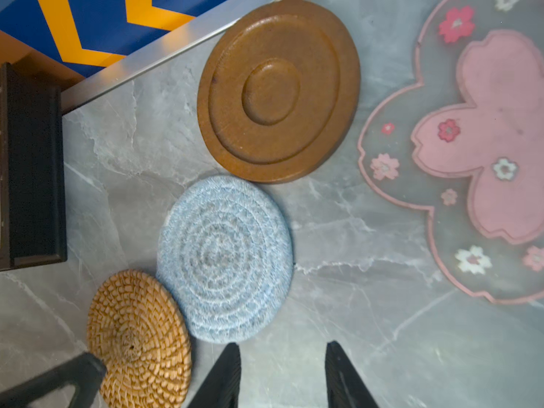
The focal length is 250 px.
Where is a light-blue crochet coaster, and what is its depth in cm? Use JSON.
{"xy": [225, 250], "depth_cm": 16.7}
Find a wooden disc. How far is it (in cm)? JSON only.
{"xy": [279, 83], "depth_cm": 16.1}
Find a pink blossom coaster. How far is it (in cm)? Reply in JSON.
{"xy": [505, 146], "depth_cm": 12.5}
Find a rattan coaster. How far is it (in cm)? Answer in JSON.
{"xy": [137, 332], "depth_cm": 18.5}
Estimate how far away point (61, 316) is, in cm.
22.4
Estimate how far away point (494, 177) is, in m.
0.13
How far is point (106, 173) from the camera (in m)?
0.21
